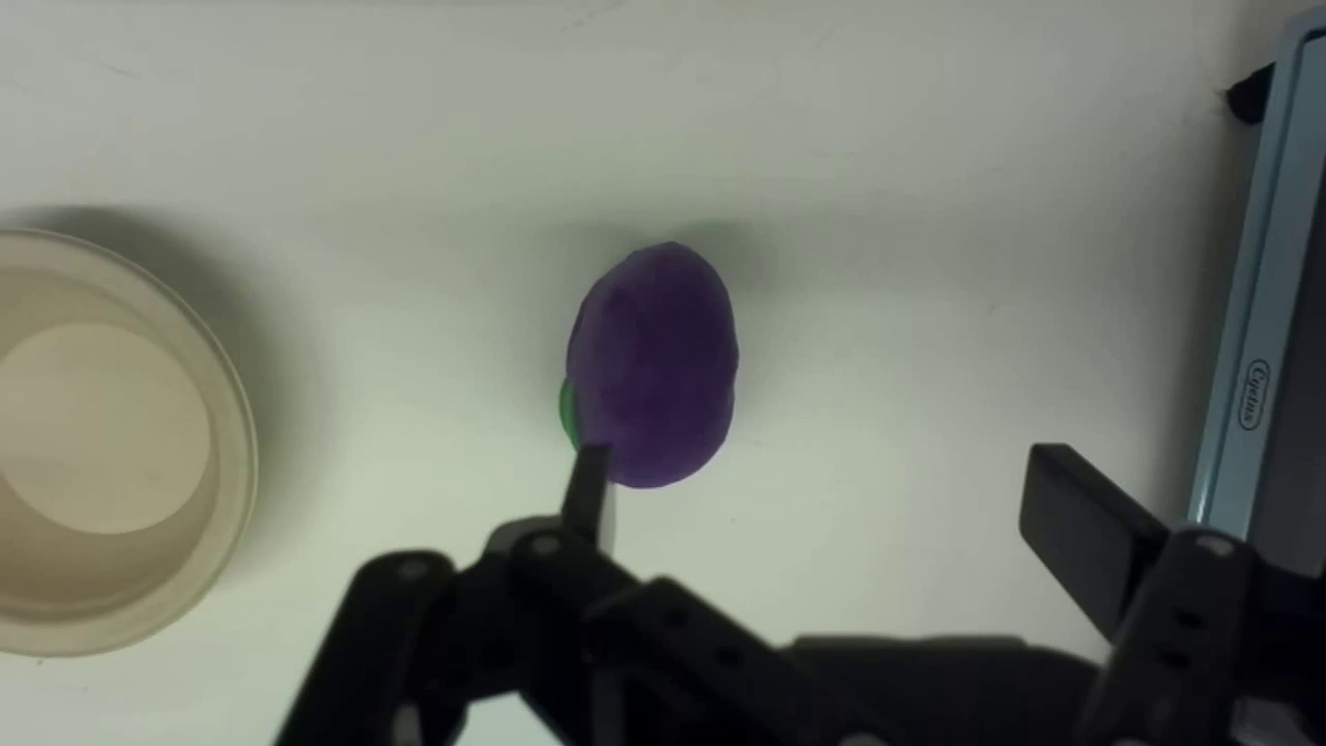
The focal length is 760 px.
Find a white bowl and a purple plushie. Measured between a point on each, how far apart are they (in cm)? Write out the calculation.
White bowl: at (126, 421), depth ~ 30.9 cm
Purple plushie: at (651, 348), depth ~ 25.0 cm
Gap across the image ~ 21.6 cm
Depth gap = 30.9 - 25.0 = 5.9 cm
Total distance = sqrt(gap across the image**2 + depth gap**2) = sqrt(21.6**2 + 5.9**2) = 22.4 cm
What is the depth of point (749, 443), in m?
0.323
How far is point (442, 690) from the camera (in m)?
0.109
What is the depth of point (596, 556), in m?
0.114
